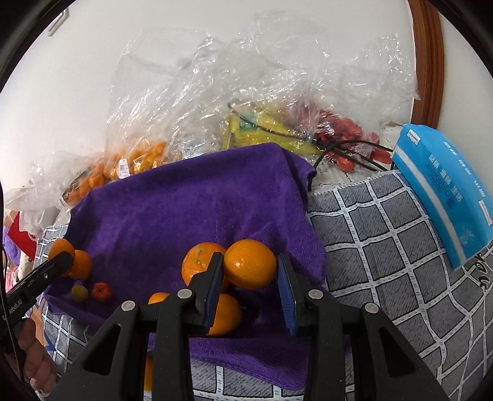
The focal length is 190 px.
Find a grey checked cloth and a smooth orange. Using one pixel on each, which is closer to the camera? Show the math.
Grey checked cloth: at (387, 258), depth ≈ 13.0 cm
Smooth orange: at (250, 265), depth ≈ 10.3 cm
Compare the depths: 10.3 < 13.0
Answer: smooth orange
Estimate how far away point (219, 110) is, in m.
0.244
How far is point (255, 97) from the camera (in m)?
0.215
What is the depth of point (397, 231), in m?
0.139
